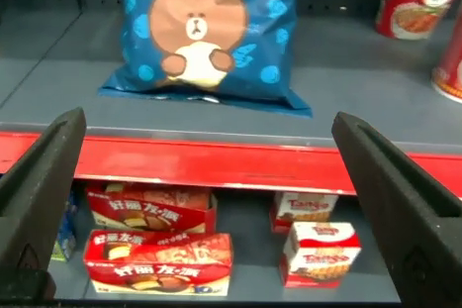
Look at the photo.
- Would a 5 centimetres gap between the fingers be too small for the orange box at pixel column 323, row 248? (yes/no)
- Yes
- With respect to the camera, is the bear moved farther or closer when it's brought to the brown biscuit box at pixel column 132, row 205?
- Farther
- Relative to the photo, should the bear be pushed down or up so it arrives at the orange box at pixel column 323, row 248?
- Down
